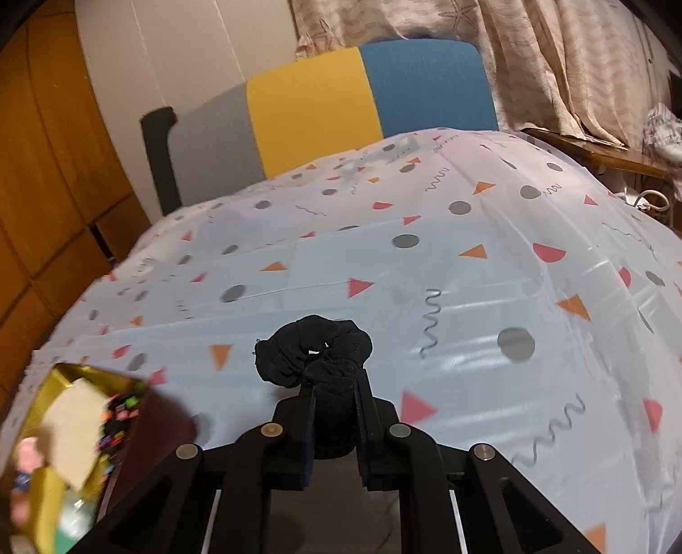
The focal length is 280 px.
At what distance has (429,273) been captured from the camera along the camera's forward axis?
24.9 centimetres

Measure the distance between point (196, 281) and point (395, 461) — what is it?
36.3 centimetres

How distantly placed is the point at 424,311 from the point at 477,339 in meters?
0.050

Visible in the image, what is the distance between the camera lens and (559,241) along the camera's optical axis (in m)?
0.215

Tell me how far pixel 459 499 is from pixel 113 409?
0.239 m

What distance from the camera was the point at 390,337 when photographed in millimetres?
201

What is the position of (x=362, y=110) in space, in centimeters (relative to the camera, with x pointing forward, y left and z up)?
(69.9, -6.4, 48.8)

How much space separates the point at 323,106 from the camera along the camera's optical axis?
2.320ft

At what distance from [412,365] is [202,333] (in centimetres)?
20.1

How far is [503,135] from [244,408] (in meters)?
0.669

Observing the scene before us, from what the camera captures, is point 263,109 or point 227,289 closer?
point 227,289

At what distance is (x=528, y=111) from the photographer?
0.691 m

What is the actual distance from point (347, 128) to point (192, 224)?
0.509 meters

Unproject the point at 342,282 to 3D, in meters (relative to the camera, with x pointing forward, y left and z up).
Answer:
(0.267, -0.002, -0.005)

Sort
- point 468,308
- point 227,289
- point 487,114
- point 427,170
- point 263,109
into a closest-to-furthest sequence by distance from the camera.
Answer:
1. point 468,308
2. point 227,289
3. point 427,170
4. point 487,114
5. point 263,109

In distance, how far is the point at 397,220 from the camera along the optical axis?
347 mm

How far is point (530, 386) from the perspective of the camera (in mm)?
138

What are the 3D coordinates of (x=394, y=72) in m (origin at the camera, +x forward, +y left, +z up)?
(0.637, -0.159, 0.607)

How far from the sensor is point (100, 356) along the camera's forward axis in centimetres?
25.7

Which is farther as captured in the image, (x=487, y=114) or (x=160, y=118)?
(x=160, y=118)

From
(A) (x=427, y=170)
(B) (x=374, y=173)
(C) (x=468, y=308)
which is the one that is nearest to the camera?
(C) (x=468, y=308)

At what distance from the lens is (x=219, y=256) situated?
1.426ft

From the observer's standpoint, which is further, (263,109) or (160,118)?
(160,118)
